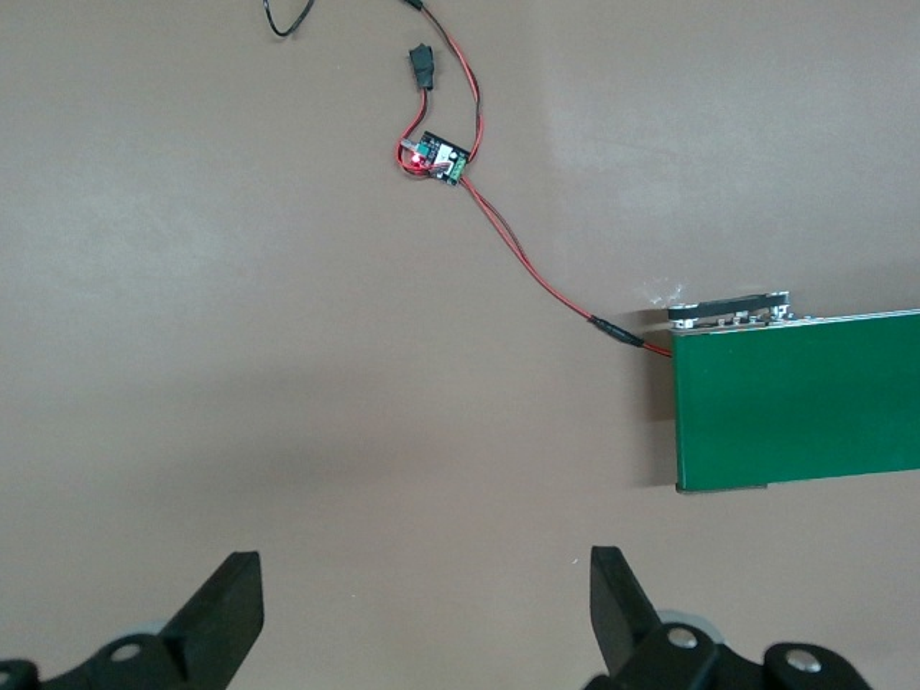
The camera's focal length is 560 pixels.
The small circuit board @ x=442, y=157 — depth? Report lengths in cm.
~53.3 cm
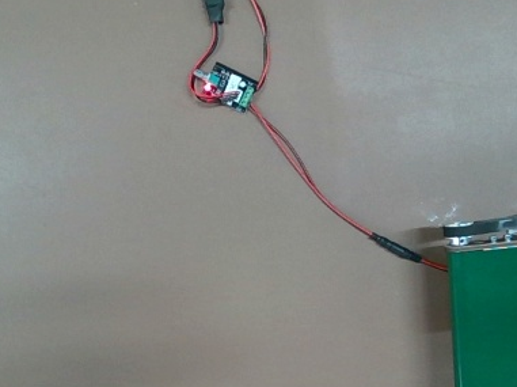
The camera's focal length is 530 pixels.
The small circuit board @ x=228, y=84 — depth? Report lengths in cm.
~54.0 cm
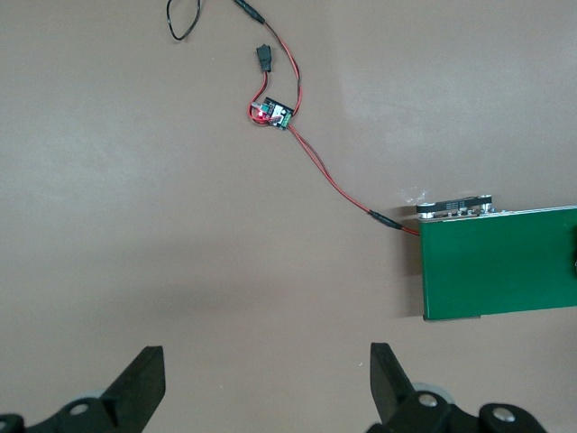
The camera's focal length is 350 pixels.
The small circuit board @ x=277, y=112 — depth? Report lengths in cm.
~54.3 cm
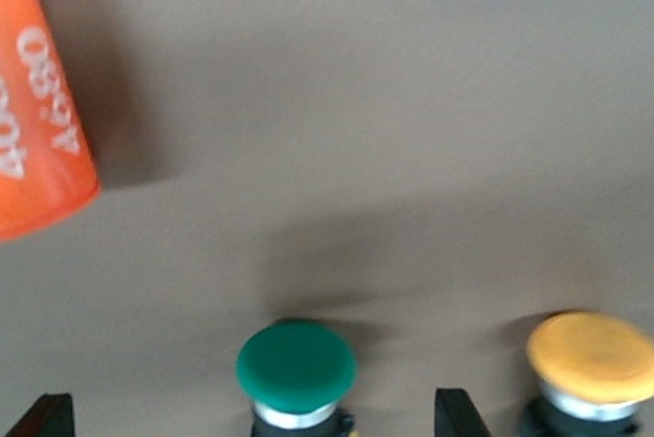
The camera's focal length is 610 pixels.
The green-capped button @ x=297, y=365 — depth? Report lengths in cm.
~19.6 cm
